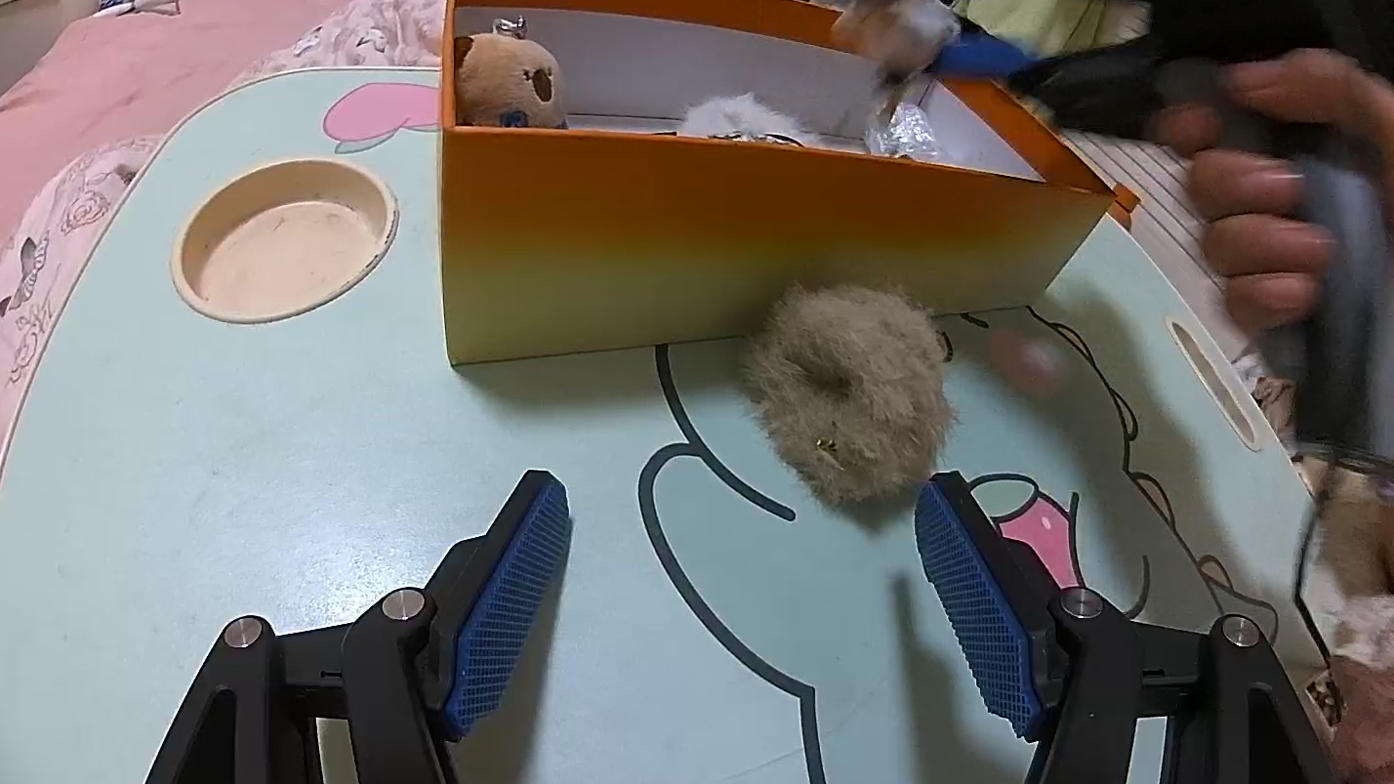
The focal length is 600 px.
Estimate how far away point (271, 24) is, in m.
0.650
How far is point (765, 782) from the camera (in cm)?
9.1
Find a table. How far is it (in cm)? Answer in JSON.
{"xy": [254, 504], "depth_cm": 9.1}
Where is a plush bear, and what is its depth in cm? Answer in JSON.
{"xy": [508, 84], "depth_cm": 15.7}
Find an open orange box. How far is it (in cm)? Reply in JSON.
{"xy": [742, 221], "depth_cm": 14.1}
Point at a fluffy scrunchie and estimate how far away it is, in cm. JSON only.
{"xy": [849, 392], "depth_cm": 14.3}
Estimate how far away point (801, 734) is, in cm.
10.1
